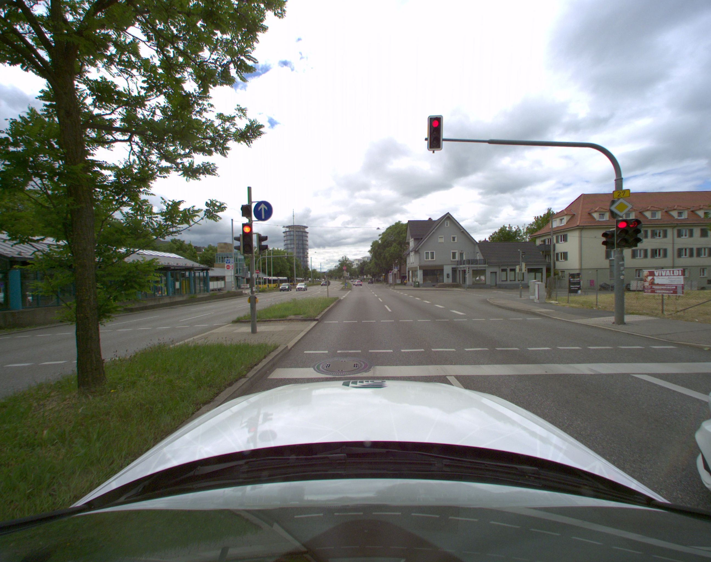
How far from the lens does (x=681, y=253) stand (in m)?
39.4

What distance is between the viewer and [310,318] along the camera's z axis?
9.95 m

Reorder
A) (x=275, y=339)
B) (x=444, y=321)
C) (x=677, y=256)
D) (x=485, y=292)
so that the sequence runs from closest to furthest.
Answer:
1. (x=275, y=339)
2. (x=444, y=321)
3. (x=485, y=292)
4. (x=677, y=256)

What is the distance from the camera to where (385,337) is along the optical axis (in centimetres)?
713

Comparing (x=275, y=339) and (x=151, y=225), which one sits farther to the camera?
(x=275, y=339)

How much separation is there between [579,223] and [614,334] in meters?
41.6

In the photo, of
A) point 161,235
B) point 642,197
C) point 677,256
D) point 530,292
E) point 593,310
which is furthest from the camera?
point 642,197

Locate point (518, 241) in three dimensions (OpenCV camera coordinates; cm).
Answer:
(2532, -598, 4273)

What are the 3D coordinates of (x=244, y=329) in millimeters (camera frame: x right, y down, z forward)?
(-3692, 1571, 8449)

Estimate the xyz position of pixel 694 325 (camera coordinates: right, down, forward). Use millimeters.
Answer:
(9292, 1251, 7402)

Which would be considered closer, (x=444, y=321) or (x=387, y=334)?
(x=387, y=334)

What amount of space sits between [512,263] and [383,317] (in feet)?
118

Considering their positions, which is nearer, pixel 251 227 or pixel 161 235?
pixel 161 235

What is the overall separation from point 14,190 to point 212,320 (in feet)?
30.6

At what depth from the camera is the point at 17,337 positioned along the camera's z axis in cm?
934

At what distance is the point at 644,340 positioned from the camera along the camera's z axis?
646 centimetres

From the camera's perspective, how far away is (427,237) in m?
43.0

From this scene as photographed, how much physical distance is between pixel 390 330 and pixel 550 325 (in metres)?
5.31

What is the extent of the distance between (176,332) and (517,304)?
15296 millimetres

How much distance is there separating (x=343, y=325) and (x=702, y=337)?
9183 millimetres

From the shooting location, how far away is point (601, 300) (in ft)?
45.4

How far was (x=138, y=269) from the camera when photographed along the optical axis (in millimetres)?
3370

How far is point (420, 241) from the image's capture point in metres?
44.8
